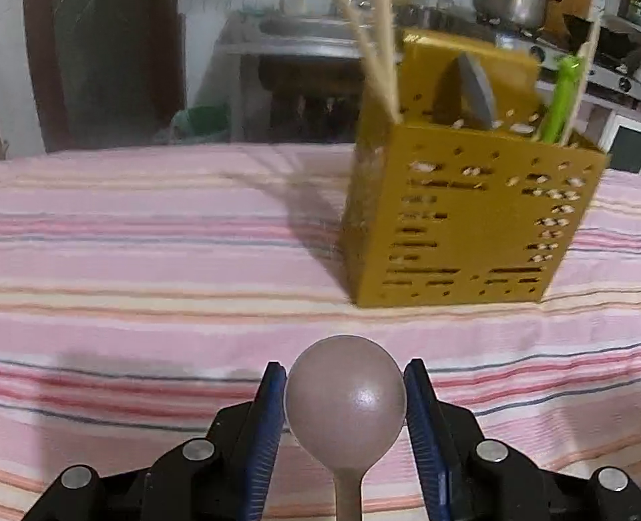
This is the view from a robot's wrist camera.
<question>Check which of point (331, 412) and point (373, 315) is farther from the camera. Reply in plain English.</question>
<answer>It's point (373, 315).</answer>
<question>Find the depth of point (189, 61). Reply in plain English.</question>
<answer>Depth: 52 inches.</answer>
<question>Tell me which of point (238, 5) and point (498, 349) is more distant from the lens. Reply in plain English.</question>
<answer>Point (238, 5) is deeper.</answer>
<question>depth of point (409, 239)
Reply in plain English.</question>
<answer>Estimated at 9 inches.</answer>
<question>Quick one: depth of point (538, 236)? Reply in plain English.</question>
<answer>Somewhere near 10 inches.</answer>
